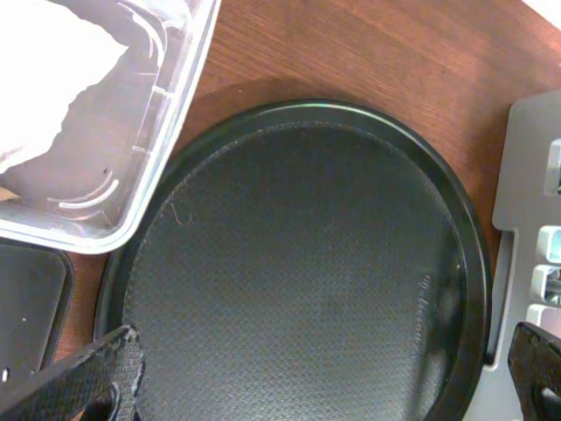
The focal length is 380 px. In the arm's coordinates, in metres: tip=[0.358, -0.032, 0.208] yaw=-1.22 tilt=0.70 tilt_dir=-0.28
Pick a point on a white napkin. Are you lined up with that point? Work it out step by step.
White napkin: pixel (33, 53)
Spot straight below the gripper: (201, 277)
Offset right in the image ≈ -0.106 m
Offset up in the image ≈ 0.137 m
Image right, in the arm's axes = (cos(yaw), sin(yaw)) = (cos(-1.22), sin(-1.22)) = (0.344, -0.939)
Image up, in the arm's axes = (-sin(yaw), cos(yaw)) = (0.939, 0.344)
Move = offset right × image right + offset up × image up = -0.106 × (0.344, -0.939) + 0.137 × (0.939, 0.344) = (0.092, 0.147) m
New position = tip + move = (0.358, -0.032) + (0.092, 0.147) = (0.450, 0.115) m
Distance to move = √(0.092² + 0.147²) = 0.173 m
Lined up (within 0.02 m)? 0.173 ≥ 0.02, so no
